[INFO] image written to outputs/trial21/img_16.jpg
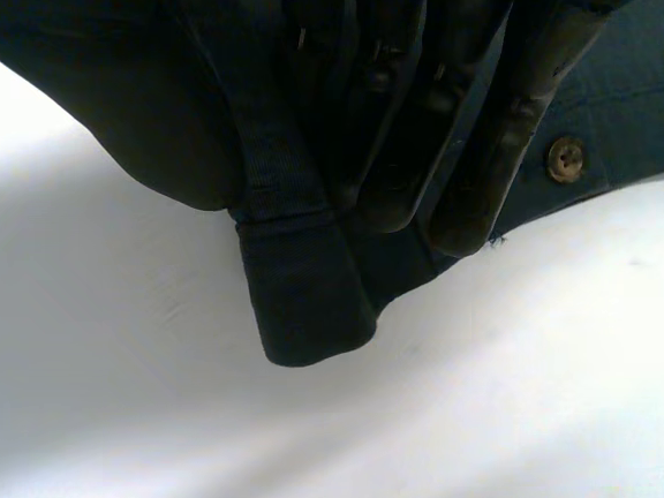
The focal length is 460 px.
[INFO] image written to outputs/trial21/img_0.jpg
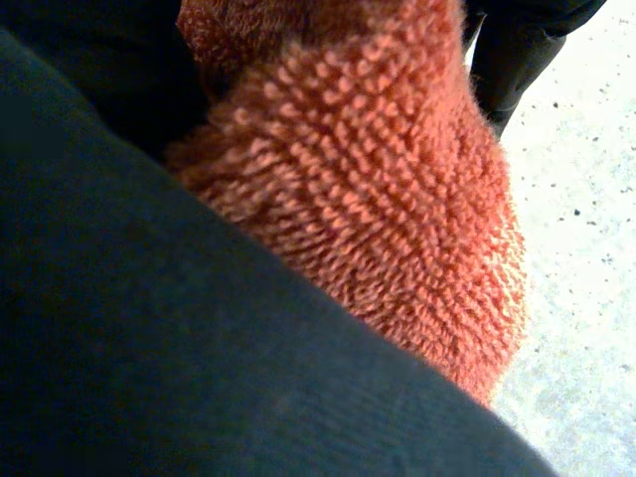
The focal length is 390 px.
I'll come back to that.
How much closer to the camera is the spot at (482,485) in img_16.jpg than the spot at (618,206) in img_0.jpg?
0.288 m.
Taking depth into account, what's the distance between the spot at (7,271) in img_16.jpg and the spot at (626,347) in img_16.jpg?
0.233 m.
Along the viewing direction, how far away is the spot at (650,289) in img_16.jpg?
0.205 m.
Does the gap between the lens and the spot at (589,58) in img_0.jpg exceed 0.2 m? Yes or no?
Yes.
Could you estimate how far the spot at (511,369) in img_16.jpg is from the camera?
0.175 m.
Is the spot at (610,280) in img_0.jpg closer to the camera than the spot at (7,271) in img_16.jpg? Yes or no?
No.
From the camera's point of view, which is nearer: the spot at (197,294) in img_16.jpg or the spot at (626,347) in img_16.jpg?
The spot at (197,294) in img_16.jpg.
